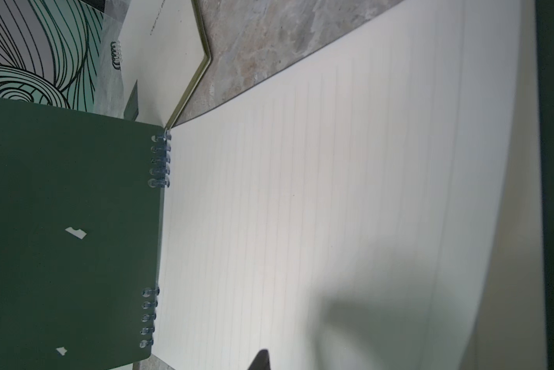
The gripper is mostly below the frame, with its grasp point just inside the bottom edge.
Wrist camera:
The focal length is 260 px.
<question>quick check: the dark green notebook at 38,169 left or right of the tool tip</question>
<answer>left</answer>
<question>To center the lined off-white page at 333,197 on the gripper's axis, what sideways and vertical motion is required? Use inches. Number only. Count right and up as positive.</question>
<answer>0.3, 1.8</answer>
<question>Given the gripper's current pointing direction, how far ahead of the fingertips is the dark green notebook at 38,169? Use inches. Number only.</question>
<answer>4.5</answer>
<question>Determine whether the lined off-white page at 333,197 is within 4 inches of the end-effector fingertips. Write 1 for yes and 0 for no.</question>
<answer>1</answer>
